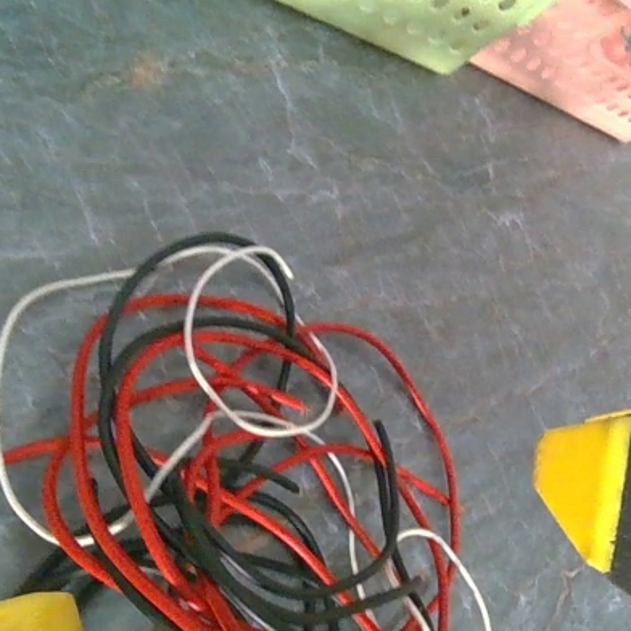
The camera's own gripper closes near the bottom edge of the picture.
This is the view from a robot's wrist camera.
**Question:** The pink basket @ <573, 57> is the target. How far do I shift sideways and vertically to align (cm)?
**Answer:** 12.0 cm right, then 8.6 cm up

**Question:** For a straight-on approach to the perforated green basket @ <437, 32>, what lateral and vertical repositioning does the gripper need first (cm)?
**Answer:** 3.4 cm right, then 9.4 cm up

**Question:** Distance of the pink basket @ <573, 57> from the lens (cm)?
**Answer:** 36.5 cm

**Question:** Along the approach direction, how far must the gripper still advance to reach the perforated green basket @ <437, 32> (cm)?
**Answer:** 28.6 cm

